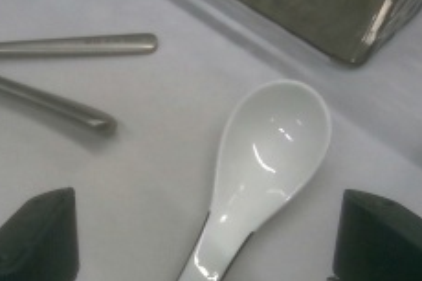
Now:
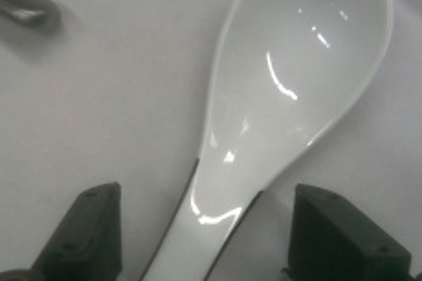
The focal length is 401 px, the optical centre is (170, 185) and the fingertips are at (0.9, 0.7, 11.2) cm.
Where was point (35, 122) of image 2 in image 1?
[96, 192]
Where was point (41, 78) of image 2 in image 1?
[101, 163]
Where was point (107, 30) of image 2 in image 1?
[147, 134]
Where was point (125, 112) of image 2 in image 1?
[158, 186]
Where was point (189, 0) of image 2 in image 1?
[202, 115]
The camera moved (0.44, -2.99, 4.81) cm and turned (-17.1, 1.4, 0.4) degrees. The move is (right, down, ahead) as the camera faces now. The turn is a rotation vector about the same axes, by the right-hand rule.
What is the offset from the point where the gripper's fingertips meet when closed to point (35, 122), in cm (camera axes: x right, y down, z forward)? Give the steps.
In image 1: (96, 192)
Lens distortion: small
With the camera's turn undone = (96, 192) rotated by (17.1, -1.4, -0.4) degrees = (82, 70)
Disparity in y = 70 - 122 = -52 px
Pixels from centre = 70 - 185 = -115 px
Depth = (focal length * move down - pixels from centre * move ahead) / disparity = (401 * (-2.99) - (-115) * 4.81) / (-52) = (-1198.99 - (-553.15)) / (-52) = -645.84 / (-52) = 12.4 cm
Right of the camera = (x - centre x) * depth / focal length = (35 - 170) * 12.4 / 401 = -4.2 cm
Down from the camera = (y - centre y) * depth / focal length = (122 - 185) * 12.4 / 401 = -1.9 cm
Offset = (right, down, depth) - fingertips = (-4.2, -1.9, 12.4) - (0.9, 0.7, 11.2) = (-5.1, -2.6, 1.2) cm
If I closed now, would that point be between the fingertips? no
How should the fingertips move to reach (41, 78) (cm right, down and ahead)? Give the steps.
In image 1: (101, 163)
Lens distortion: small
With the camera's turn undone = (101, 163) rotated by (17.1, -1.4, -0.4) degrees = (85, 37)
Disparity in x = 85 - 41 = 44 px
Pixels from centre = 85 - 170 = -85 px
Depth = (focal length * move right - pixels from centre * move ahead) / disparity = (401 * 0.44 - (-85) * 4.81) / 44 = (176.44 - (-408.85)) / 44 = 585.29 / 44 = 13.3 cm
Right of the camera = (x - centre x) * depth / focal length = (41 - 170) * 13.3 / 401 = -4.3 cm
Down from the camera = (y - centre y) * depth / focal length = (78 - 185) * 13.3 / 401 = -3.5 cm
Offset = (right, down, depth) - fingertips = (-4.3, -3.5, 13.3) - (0.9, 0.7, 11.2) = (-5.2, -4.2, 2.1) cm
If I closed now, would that point be between the fingertips? no
